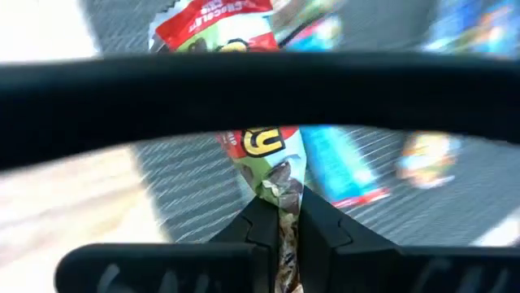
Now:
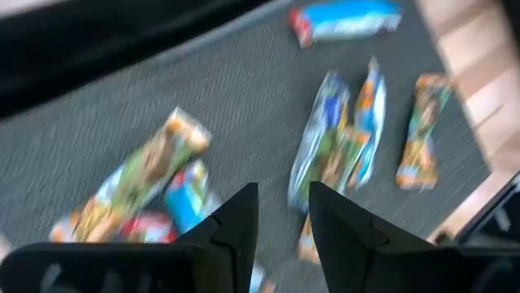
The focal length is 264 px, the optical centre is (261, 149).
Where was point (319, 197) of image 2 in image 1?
on the gripper
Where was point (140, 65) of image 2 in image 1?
out of view
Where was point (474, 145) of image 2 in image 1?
out of view
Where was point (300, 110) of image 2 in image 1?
[419, 24]
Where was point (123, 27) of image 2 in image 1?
out of view
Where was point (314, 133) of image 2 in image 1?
[436, 45]
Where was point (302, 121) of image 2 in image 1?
[419, 36]
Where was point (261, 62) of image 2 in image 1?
out of view
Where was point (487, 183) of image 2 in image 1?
out of view
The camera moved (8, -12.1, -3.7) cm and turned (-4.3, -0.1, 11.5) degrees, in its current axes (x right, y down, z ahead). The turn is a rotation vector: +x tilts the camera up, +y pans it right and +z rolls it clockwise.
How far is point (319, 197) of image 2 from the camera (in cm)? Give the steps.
Same point in image 1: it moves with the camera, so can't triangulate
Depth ≈ 9.0 cm
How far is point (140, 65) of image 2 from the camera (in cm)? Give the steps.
Same point in image 1: out of view, so can't triangulate
Depth ≈ 22.1 cm
